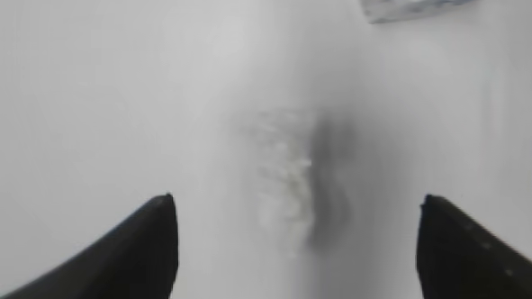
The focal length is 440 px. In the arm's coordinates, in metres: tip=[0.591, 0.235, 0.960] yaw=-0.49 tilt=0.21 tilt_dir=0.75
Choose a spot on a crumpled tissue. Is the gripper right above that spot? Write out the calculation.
Crumpled tissue: pixel (284, 180)
Spot straight below the gripper: (274, 114)
Gap right in the picture ≈ 0.006 m
Gap up in the picture ≈ -0.048 m
Picture right, in the arm's axes = (cos(yaw), sin(yaw)) = (cos(-0.49), sin(-0.49)) = (0.882, -0.471)
Picture up, in the arm's axes = (-sin(yaw), cos(yaw)) = (0.471, 0.882)
Move = gap right * picture right + gap up * picture up = 0.006 * (0.882, -0.471) + (-0.048) * (0.471, 0.882) = (-0.017, -0.045) m
Goal = tip + move = (0.591, 0.235) + (-0.017, -0.045) = (0.574, 0.190) m
Length of the move = sqrt((-0.017)^2 + (-0.045)^2) = 0.048 m
Lined up (within 0.02 m)? 0.048 >= 0.02, so no
